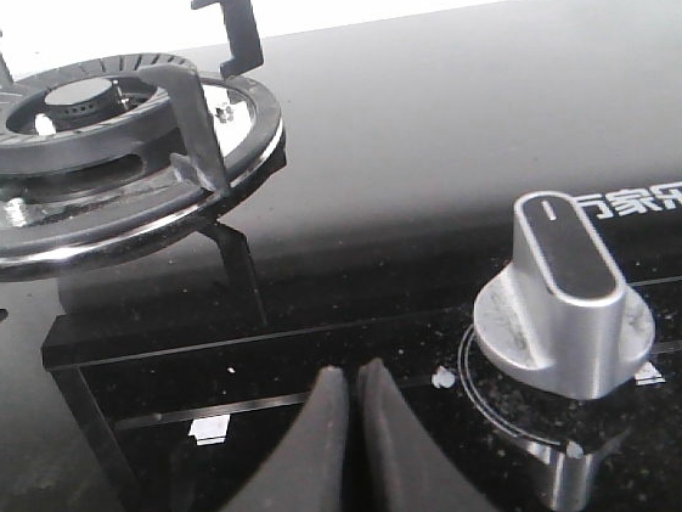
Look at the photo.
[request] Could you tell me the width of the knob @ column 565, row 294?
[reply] 37 mm
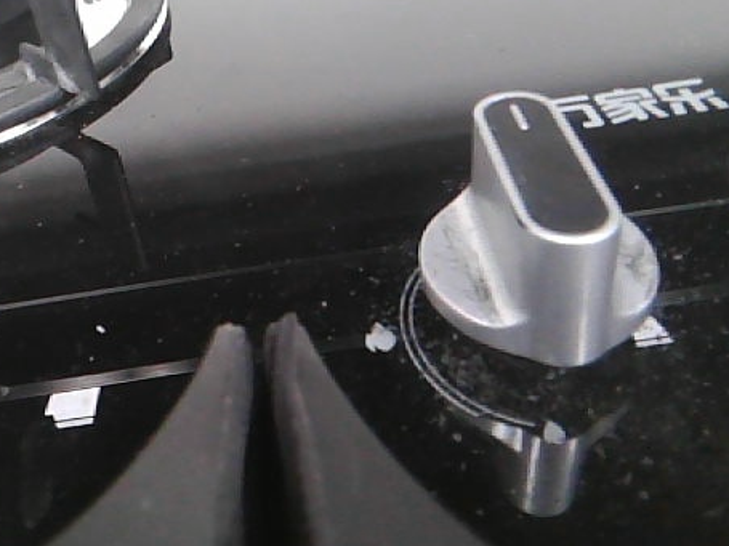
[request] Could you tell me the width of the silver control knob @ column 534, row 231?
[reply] 37 mm
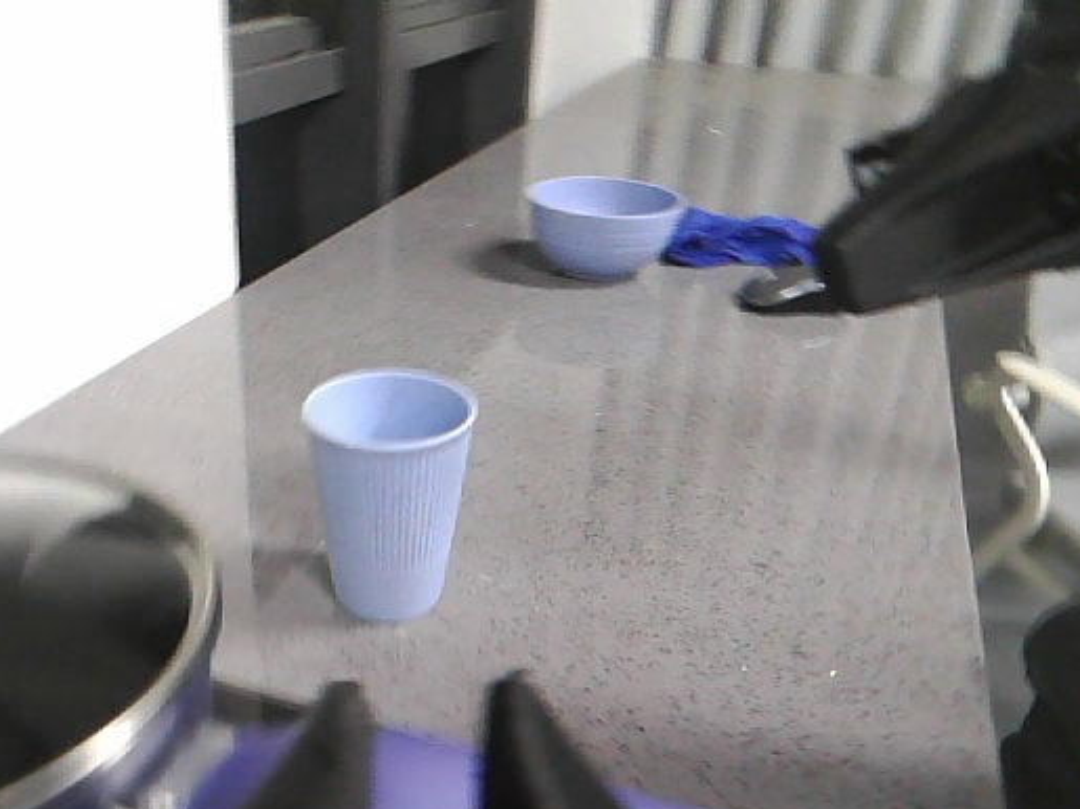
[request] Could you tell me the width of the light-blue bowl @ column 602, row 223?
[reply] 135 mm
